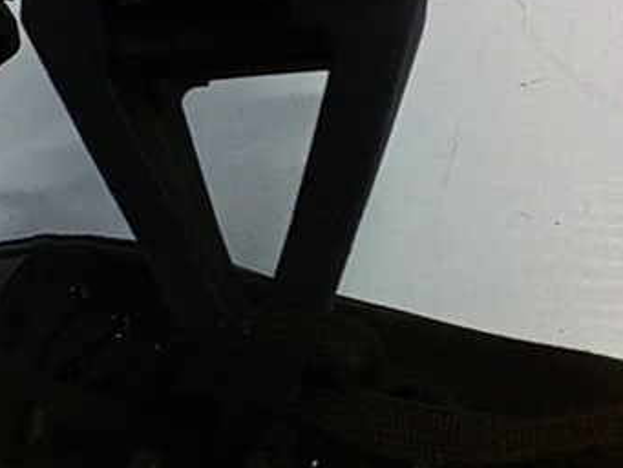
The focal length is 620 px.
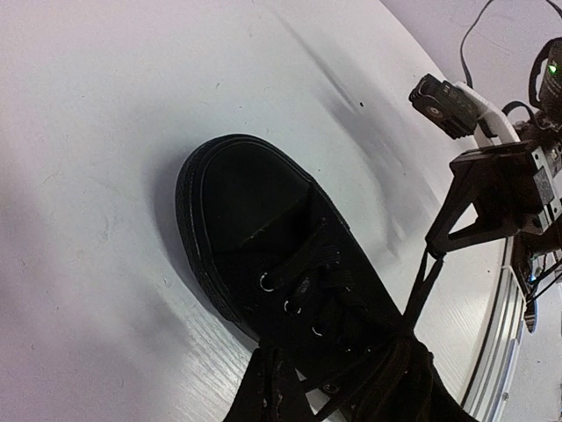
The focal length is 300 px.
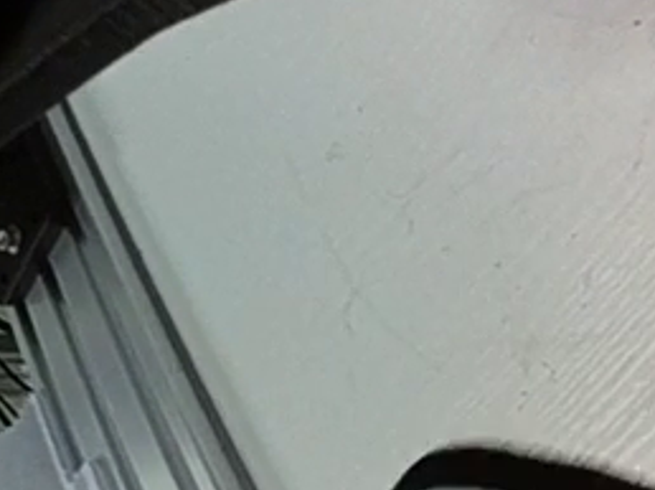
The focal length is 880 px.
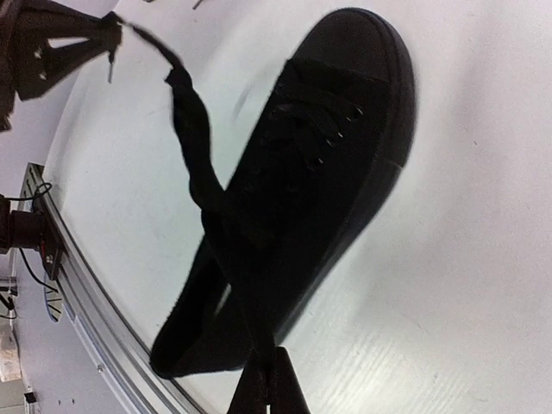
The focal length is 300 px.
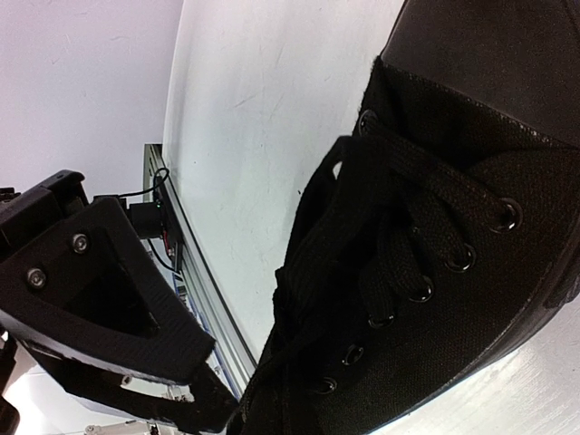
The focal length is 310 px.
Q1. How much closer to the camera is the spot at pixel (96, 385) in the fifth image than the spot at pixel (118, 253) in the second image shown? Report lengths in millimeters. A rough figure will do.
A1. 37 millimetres.

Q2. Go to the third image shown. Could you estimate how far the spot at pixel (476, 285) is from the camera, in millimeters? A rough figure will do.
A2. 237 millimetres.

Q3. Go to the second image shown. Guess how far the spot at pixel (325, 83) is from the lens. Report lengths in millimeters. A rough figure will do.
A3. 269 millimetres.

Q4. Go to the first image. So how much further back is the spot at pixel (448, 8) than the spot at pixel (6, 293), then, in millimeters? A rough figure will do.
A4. 59 millimetres.

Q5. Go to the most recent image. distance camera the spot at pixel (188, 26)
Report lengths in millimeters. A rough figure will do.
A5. 411 millimetres.

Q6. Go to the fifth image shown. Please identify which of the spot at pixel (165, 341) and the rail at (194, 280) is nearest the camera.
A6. The spot at pixel (165, 341).

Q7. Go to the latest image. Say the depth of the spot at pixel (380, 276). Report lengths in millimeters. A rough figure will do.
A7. 83 millimetres.

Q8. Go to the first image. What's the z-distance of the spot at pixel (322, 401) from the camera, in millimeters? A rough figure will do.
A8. 104 millimetres.

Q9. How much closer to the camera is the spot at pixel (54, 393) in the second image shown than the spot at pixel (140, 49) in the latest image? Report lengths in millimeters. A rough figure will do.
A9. 380 millimetres.

